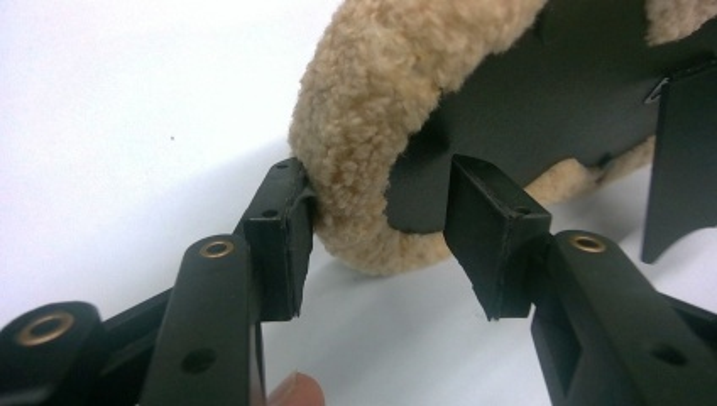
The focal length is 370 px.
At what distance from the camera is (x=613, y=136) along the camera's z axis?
0.580ft

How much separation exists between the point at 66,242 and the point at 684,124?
0.832 ft

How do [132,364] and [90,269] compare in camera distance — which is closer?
[132,364]

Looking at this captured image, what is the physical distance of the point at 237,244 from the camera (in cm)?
7.6

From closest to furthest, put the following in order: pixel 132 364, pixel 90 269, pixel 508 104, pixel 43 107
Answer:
1. pixel 132 364
2. pixel 508 104
3. pixel 90 269
4. pixel 43 107

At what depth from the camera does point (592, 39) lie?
4.12 inches

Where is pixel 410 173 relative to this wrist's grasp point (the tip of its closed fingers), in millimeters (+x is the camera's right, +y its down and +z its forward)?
(11, -5, 8)

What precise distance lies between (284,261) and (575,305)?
0.057 metres

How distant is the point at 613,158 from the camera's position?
0.197 meters

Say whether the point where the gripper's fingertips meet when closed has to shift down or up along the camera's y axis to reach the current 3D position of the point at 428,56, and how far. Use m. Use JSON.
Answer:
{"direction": "up", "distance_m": 0.029}

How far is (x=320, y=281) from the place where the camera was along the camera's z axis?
6.13 inches

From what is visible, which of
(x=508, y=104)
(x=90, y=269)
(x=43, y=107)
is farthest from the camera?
(x=43, y=107)

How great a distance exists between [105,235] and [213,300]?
12.2 centimetres

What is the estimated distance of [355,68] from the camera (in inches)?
3.36

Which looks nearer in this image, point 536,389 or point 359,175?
point 359,175

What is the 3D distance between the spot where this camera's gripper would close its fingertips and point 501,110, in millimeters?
48

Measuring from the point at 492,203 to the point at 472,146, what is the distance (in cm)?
4.6

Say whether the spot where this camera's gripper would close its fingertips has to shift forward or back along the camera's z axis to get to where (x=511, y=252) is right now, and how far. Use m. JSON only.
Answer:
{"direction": "back", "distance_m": 0.027}

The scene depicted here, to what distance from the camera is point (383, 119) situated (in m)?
0.088

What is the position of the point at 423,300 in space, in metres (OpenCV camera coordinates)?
(0.028, 0.042, 0.158)

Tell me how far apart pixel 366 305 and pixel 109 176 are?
12.9 cm

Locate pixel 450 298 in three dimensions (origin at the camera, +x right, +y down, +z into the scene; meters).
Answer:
(0.040, 0.041, 0.159)

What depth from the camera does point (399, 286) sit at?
159 mm

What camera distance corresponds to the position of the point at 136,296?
14.3 cm

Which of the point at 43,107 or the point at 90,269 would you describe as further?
the point at 43,107

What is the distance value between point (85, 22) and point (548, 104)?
0.243m

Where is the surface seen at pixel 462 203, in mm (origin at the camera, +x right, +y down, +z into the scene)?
(28, 0, 100)
